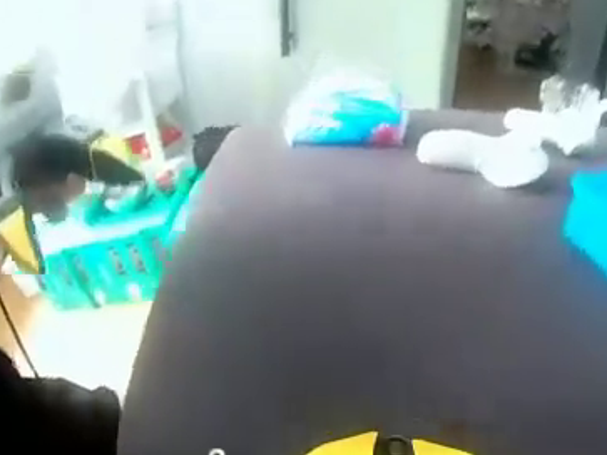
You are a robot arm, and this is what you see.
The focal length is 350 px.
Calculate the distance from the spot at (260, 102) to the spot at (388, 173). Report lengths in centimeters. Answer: Around 143.5 centimeters.
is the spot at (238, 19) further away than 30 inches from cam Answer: yep
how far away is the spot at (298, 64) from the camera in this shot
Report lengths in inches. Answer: I'd estimate 59.5 inches.
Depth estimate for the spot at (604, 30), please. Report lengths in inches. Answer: Its depth is about 16.8 inches.
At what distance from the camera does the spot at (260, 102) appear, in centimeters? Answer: Close to 164.4 centimeters.
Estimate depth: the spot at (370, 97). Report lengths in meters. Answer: I'd say 0.386 meters.
